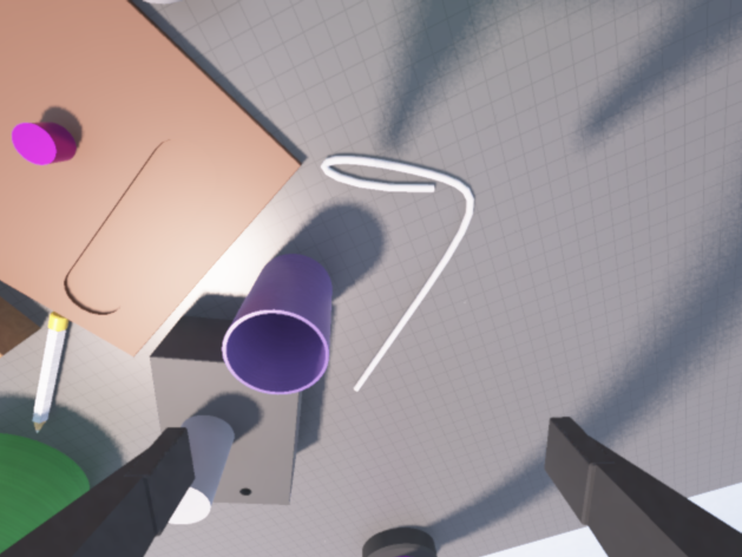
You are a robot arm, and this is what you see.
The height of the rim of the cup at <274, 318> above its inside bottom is 7.7 cm.
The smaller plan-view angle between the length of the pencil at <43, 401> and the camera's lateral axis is 61 degrees.
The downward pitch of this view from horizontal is 64 degrees.
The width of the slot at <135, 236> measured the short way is 3.8 cm.
